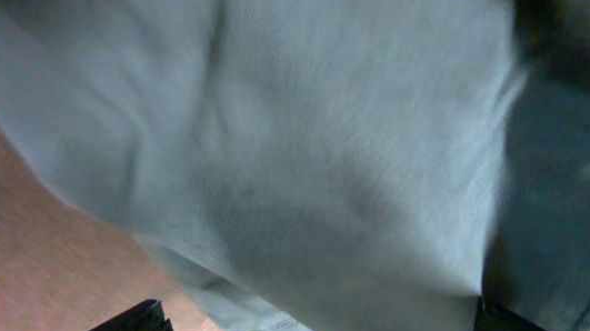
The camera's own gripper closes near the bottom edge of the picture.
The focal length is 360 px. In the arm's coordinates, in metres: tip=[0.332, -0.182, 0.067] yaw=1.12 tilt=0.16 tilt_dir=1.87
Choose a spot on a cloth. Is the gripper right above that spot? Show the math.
Cloth: pixel (267, 126)
Spot straight below the gripper: (307, 237)
Gap right in the picture: about -0.015 m
Gap up in the picture: about 0.043 m
Picture right, in the arm's axes = (cos(yaw), sin(yaw)) = (cos(1.12), sin(1.12)) = (0.436, 0.900)
Picture up, in the arm's axes = (-sin(yaw), cos(yaw)) = (-0.900, 0.436)
Move = gap right * picture right + gap up * picture up = -0.015 * (0.436, 0.900) + 0.043 * (-0.900, 0.436) = (-0.045, 0.005) m
Target = tip + move = (0.332, -0.182) + (-0.045, 0.005) = (0.287, -0.177) m
Length of the move = sqrt((-0.045)^2 + 0.005^2) = 0.045 m
Lined up (within 0.02 m)? 0.045 >= 0.02, so no
